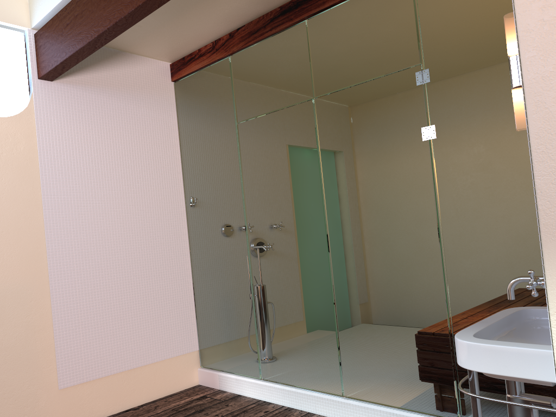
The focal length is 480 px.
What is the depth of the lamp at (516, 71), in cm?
135.1
